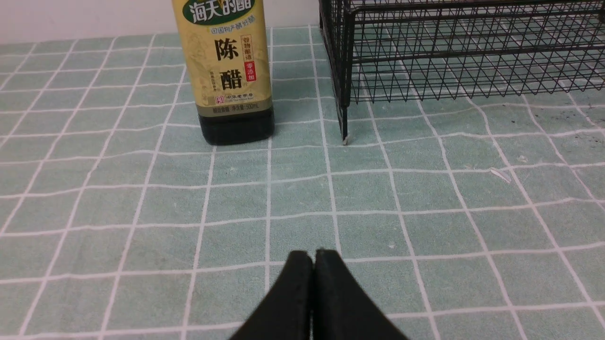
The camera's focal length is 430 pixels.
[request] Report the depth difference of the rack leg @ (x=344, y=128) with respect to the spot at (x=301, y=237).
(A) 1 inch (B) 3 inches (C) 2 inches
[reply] (B)
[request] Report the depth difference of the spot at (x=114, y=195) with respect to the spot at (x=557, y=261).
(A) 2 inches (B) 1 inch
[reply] (A)
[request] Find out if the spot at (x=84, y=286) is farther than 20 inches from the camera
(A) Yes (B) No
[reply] (B)
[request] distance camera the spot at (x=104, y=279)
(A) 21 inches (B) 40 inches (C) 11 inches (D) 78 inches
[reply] (C)
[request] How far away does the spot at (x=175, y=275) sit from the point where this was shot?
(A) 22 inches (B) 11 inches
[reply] (B)
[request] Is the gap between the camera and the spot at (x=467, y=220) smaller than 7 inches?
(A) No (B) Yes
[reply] (A)
